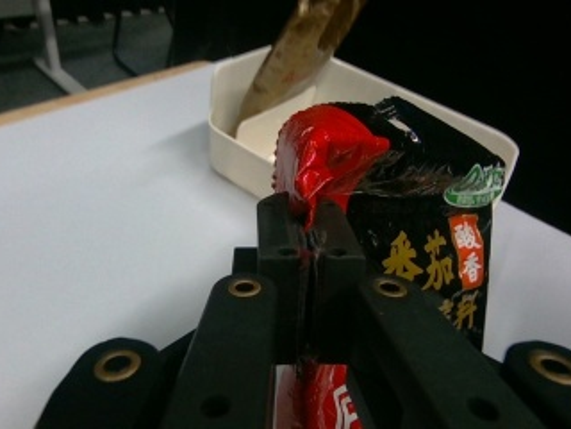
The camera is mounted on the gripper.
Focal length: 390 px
Where in the image can you see any pouch? Answer: 331,161
distance from camera to point 282,272 (centimeters)? A rough figure will do. Answer: ~8 centimetres
Looking at this photo, what's the depth of point 213,174 (centimeters)? A rough figure will do. Answer: ~36 centimetres
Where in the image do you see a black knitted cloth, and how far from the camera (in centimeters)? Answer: not in the image
